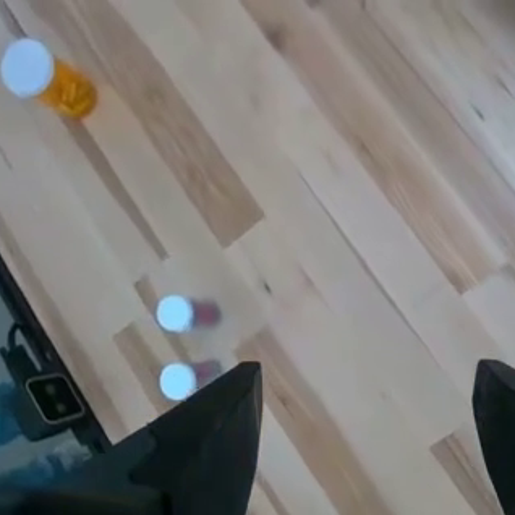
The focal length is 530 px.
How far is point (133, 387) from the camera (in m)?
0.461
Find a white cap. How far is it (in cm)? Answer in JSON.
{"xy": [26, 67], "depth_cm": 41.9}
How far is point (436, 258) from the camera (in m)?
0.406
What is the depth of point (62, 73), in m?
0.434
